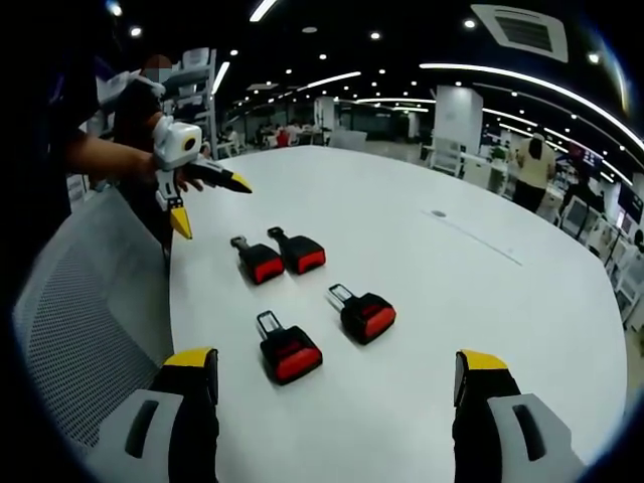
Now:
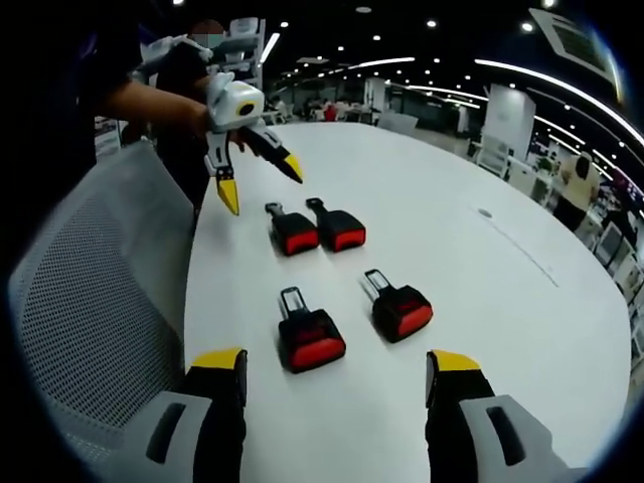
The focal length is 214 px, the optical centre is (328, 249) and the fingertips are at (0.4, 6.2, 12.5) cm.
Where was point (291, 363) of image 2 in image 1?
[276, 377]
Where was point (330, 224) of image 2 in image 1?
[292, 250]
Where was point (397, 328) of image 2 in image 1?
[365, 331]
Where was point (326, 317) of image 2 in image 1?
[300, 332]
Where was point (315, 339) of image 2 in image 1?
[293, 352]
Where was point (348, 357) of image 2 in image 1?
[326, 364]
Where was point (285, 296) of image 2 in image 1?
[261, 320]
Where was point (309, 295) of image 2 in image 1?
[282, 315]
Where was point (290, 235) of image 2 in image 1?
[257, 265]
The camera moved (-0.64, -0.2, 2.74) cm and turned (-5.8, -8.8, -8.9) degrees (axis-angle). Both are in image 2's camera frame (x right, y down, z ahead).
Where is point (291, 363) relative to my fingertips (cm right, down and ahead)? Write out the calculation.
Match in image 1: (276, 377)
Lens distortion: too large to triangulate
Estimated depth: about 15.8 cm
Right of the camera: about -3.1 cm
Down from the camera: about 9.6 cm
From the fingertips = (right, down, depth) - fingertips = (-3.1, 9.6, 15.8) - (0.4, 6.2, 12.5) = (-3.5, 3.4, 3.3) cm
Between the fingers? no
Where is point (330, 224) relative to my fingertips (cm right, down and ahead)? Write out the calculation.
Match in image 1: (292, 250)
Lens distortion: small
With the camera's turn undone = (292, 250) rotated by (5.8, 8.8, 8.9) degrees = (327, 225)
Parallax in x = 327 - 330 = -3 px, too small to triangulate
Estimated depth: about 29.0 cm
Right of the camera = (x - centre x) * depth / focal length = (330 - 328) * 29.0 / 214 = 0.3 cm
Down from the camera = (y - centre y) * depth / focal length = (224 - 249) * 29.0 / 214 = -3.4 cm
From the fingertips = (right, down, depth) - fingertips = (0.3, -3.4, 29.0) - (0.4, 6.2, 12.5) = (-0.1, -9.6, 16.5) cm
Between the fingers? no
